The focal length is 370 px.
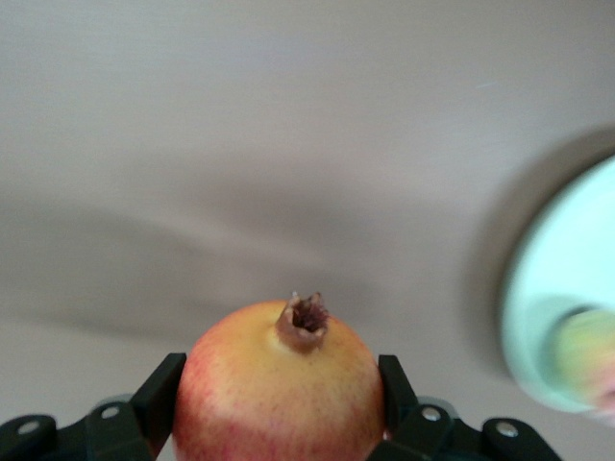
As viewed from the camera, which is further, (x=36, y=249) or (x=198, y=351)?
(x=36, y=249)

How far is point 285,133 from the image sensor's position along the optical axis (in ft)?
0.720

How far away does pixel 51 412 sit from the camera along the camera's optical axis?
246mm

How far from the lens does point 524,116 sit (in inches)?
9.61

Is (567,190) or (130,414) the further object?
(567,190)

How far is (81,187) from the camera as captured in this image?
0.683 ft

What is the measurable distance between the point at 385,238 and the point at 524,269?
10.5 cm

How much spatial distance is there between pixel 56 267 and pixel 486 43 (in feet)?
0.960

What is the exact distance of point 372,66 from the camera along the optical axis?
217 millimetres

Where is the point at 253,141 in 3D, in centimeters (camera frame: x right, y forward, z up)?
(-3.3, 21.7, 5.3)

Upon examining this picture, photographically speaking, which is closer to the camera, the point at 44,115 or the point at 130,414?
the point at 130,414

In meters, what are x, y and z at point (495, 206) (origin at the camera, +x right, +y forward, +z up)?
(0.130, 0.259, 0.018)

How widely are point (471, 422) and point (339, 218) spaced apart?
0.742ft

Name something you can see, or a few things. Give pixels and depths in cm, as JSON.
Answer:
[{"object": "green plate", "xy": [548, 269], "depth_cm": 27.8}, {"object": "round red-and-yellow fruit", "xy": [278, 388], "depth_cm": 11.0}, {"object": "blurred peach", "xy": [588, 350], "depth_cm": 26.3}]

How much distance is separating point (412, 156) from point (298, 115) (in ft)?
0.255

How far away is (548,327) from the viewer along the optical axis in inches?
11.62

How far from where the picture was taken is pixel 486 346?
0.297 m

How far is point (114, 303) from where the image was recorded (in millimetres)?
231
